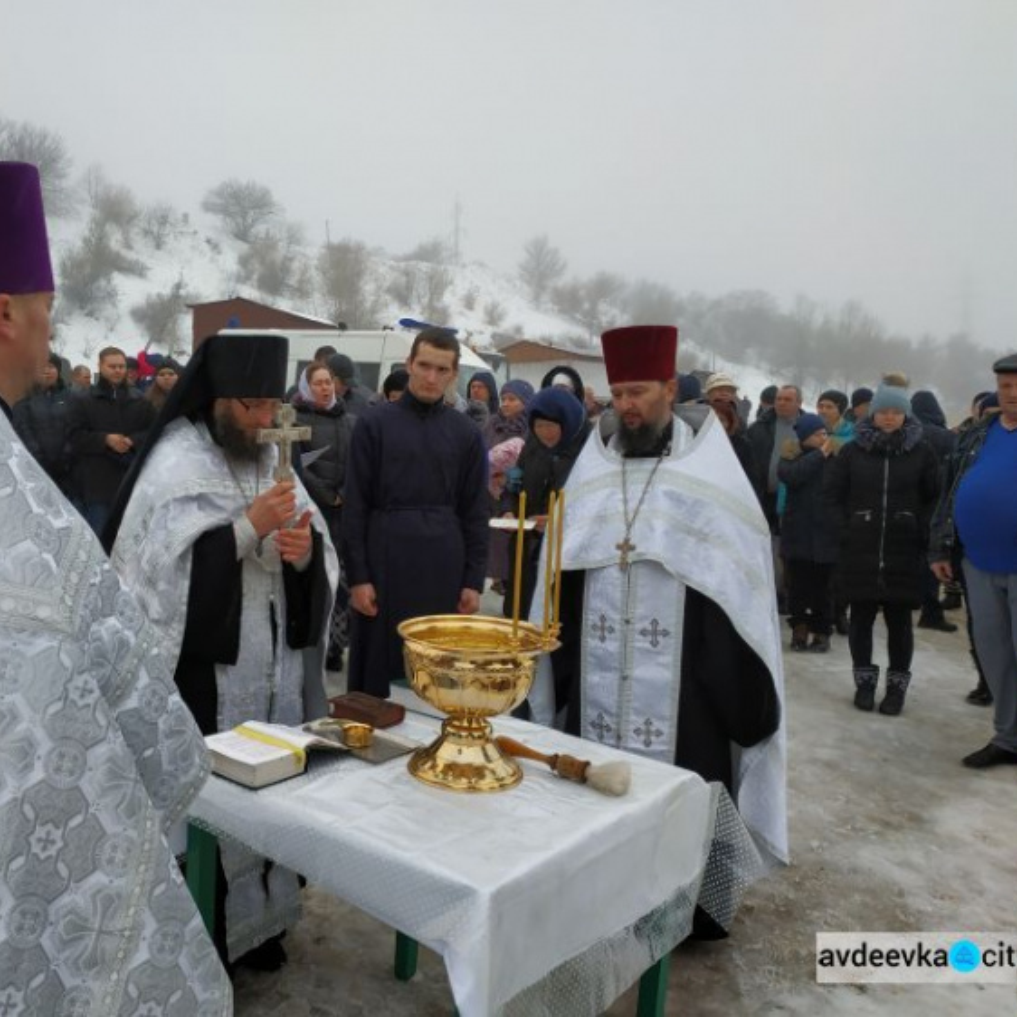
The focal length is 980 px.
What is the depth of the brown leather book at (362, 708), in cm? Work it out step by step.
Edges: (329, 701), (404, 718)
Physical span ~ 19.7 cm
Span in the image = sqrt((404 - 329)**2 + (718 - 701)**2) = 77 px
Distance = focal length * physical span / span in the image = 980 * 19.7 / 77 = 250.7 cm
